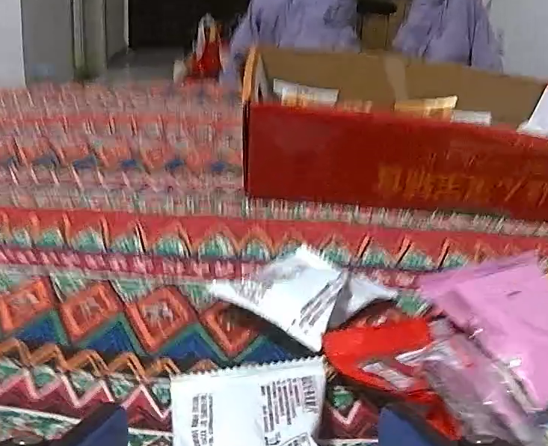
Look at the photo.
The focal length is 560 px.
Give the 3D distance separating the surface at (218, 365) and the surface at (393, 78). Report lengths in mm.
Approximately 412 mm.
Looking at this photo, what's the depth of the surface at (413, 1)? Report lengths in mm.
Approximately 1169 mm.
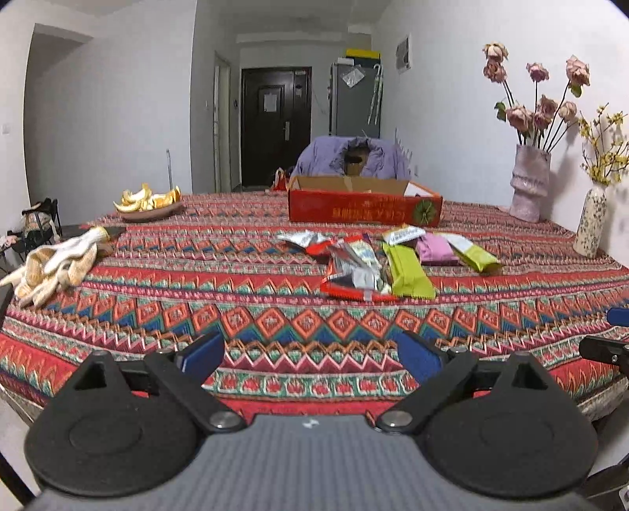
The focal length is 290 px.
Give the 3D distance separating the surface at (409, 92) and the surface at (440, 113). Report lengths in mm.
Approximately 636 mm.
Looking at this photo, what's the depth of the surface at (287, 26)? Report lengths in mm.
Approximately 3336 mm.
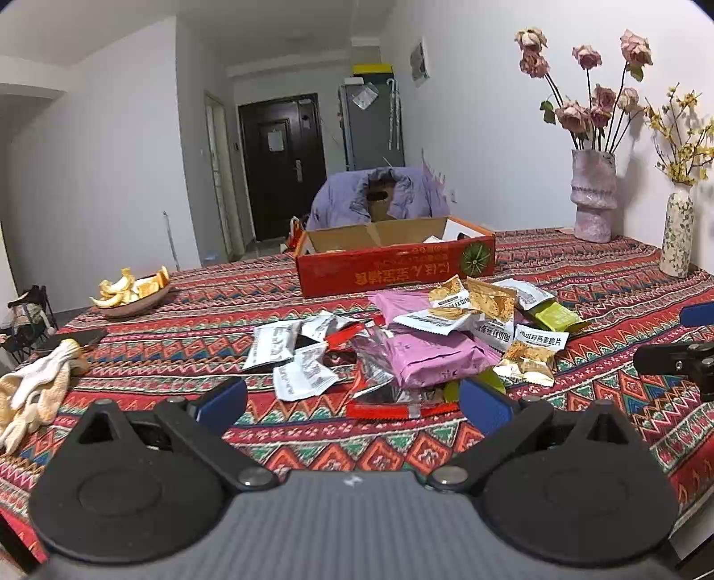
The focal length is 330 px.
Give the 3D distance separating the surface at (576, 241) and the surface at (548, 127). Report lengths in mm.
Approximately 533 mm.
Looking at this photo, what's the depth of the surface at (576, 241)? Report lengths in mm.
Approximately 704 mm.
